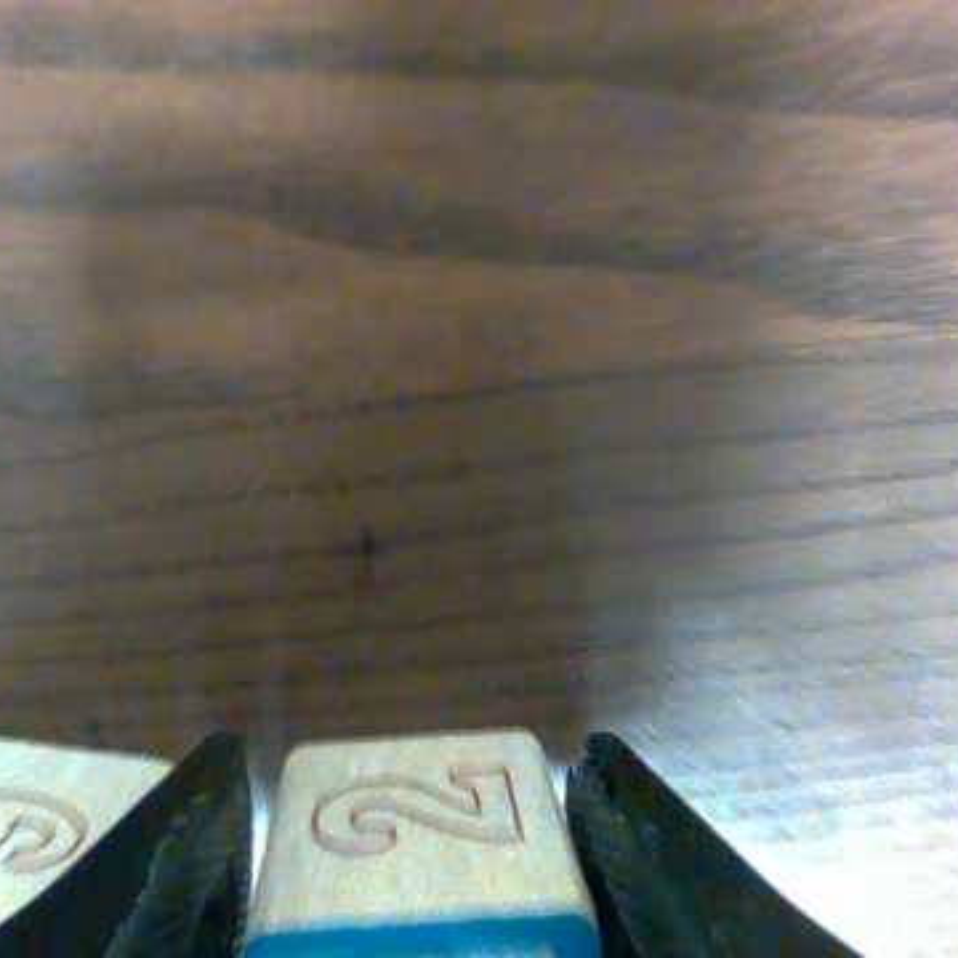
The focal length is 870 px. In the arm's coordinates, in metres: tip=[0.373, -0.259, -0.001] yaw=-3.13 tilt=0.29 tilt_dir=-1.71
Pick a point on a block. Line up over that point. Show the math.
Block: at (416, 866)
Spot straight below the gripper: (394, 785)
Error right in the image ≈ 0.001 m
Error up in the image ≈ 0.005 m (measured in the arm's xy plane; from this camera angle, the point appears below the landing spot)
Image right, in the arm's axes = (cos(yaw), sin(yaw)) = (cos(-3.13), sin(-3.13)) = (-1.000, -0.012)
Image up, in the arm's axes = (-sin(yaw), cos(yaw)) = (0.012, -1.000)
Move = error right × image right + error up × image up = 0.001 × (-1.000, -0.012) + 0.005 × (0.012, -1.000) = (-0.001, -0.005) m
Goal = tip + move = (0.373, -0.259) + (-0.001, -0.005) = (0.372, -0.264) m
Length of the move = √((-0.001)² + (-0.005)²) = 0.005 m
Lined up before the move (within 0.02 m)? 0.005 < 0.02, so yes
